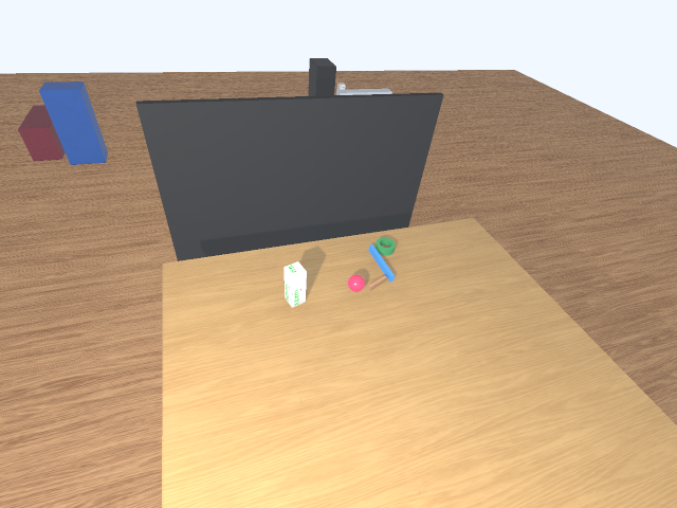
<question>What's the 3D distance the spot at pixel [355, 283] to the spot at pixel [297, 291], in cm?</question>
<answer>approx. 13.4 centimeters</answer>
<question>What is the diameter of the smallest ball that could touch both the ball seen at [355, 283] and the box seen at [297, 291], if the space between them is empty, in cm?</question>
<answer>approx. 10.2 centimeters</answer>
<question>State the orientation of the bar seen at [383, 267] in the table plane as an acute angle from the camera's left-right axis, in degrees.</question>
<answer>approx. 68°</answer>
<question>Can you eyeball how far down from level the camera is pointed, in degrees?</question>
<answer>approx. 41°</answer>
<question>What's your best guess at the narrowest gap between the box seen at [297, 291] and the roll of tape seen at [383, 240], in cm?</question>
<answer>approx. 24.7 centimeters</answer>
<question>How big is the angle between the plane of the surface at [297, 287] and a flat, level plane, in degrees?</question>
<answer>approx. 90°</answer>
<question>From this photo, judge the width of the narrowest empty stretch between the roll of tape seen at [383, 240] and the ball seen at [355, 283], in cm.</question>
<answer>approx. 12.5 centimeters</answer>
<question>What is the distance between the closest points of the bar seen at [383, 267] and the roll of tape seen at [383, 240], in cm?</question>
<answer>approx. 0.9 centimeters</answer>
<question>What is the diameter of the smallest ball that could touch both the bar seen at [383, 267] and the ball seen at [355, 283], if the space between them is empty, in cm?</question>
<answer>approx. 6.9 centimeters</answer>
